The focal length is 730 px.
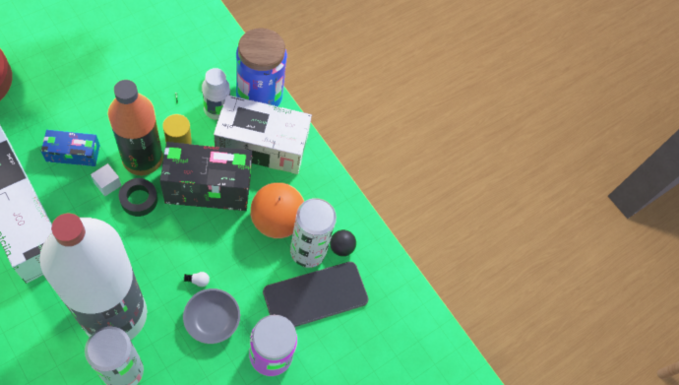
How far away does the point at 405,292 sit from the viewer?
3.512 ft

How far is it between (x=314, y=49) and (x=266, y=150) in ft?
4.32

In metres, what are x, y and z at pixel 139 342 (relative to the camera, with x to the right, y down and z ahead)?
(-0.273, 0.204, 0.992)

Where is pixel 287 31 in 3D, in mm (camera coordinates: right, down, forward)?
(-167, -523, 2356)

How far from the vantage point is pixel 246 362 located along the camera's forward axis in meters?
1.00

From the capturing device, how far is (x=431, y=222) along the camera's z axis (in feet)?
6.97

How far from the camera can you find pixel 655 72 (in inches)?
97.31

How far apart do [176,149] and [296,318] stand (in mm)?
295

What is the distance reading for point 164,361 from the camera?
3.231ft

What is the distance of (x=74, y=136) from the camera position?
1.07 metres

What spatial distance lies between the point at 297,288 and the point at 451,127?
1339 mm

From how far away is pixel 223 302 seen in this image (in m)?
1.02

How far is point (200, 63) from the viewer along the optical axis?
1198mm

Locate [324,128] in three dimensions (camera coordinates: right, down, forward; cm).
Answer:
(-4.6, -19.5, 221.5)

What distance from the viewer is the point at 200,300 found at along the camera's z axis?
1.02 metres

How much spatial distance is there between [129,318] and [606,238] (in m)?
1.64
